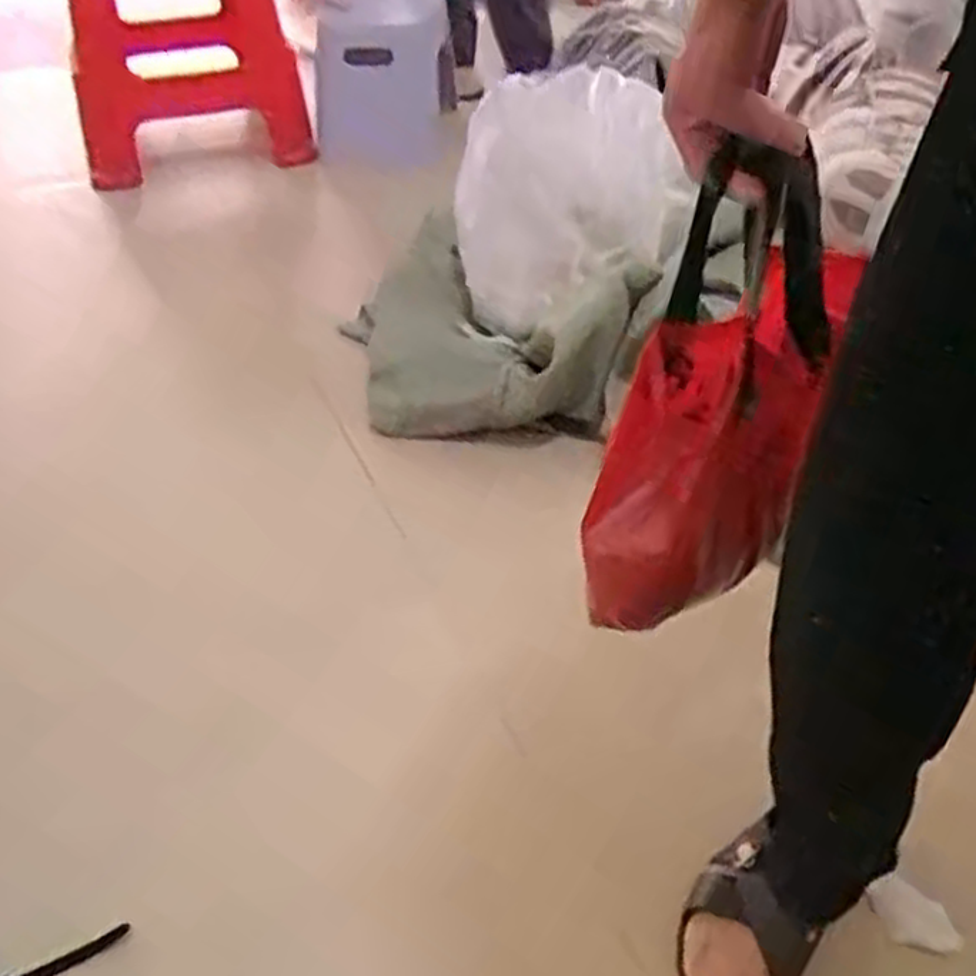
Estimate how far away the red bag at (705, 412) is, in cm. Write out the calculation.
Endpoints: (807, 148), (652, 629)
Real span ≈ 33.2 cm
Apparent span = √((807 − 652)² + (629 − 148)²) = 505 px
Focal length ≈ 980 px
Distance = focal length × real span / apparent span = 980 × 33.2 / 505 = 64.4 cm
